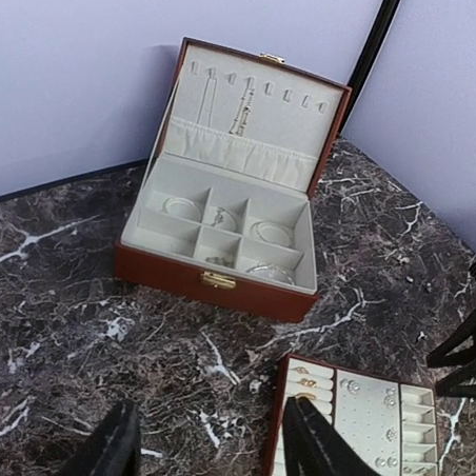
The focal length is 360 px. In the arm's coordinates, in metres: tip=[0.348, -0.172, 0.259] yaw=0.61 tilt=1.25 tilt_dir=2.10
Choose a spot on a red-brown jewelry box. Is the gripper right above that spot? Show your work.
Red-brown jewelry box: at (218, 233)
Going straight down, the gripper lands: below the picture
Gap right in the picture ~ 0.061 m
Gap up in the picture ~ 0.295 m
Picture right, in the arm's axes = (cos(yaw), sin(yaw)) = (cos(0.61), sin(0.61)) = (0.820, 0.573)
Picture up, in the arm's axes = (-sin(yaw), cos(yaw)) = (-0.573, 0.820)
Move = gap right * picture right + gap up * picture up = 0.061 * (0.820, 0.573) + 0.295 * (-0.573, 0.820) = (-0.119, 0.277) m
Target = tip + move = (0.348, -0.172) + (-0.119, 0.277) = (0.229, 0.105) m
Length of the move = sqrt((-0.119)**2 + 0.277**2) = 0.301 m
Lined up (within 0.02 m)? 0.301 >= 0.02, so no
